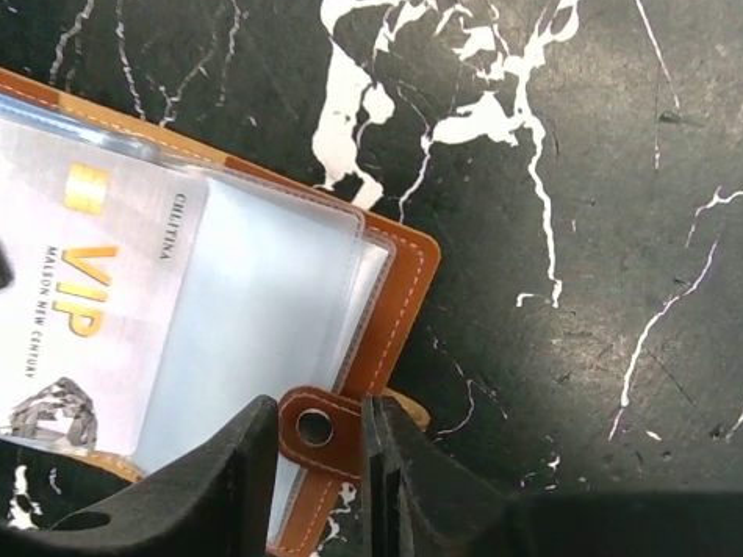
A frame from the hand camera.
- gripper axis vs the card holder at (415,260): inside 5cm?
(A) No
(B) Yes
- B
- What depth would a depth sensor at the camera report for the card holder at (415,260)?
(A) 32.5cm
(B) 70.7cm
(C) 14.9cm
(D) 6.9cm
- C
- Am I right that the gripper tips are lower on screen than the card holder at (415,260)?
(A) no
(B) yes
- B
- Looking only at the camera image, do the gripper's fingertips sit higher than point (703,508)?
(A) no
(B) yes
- B
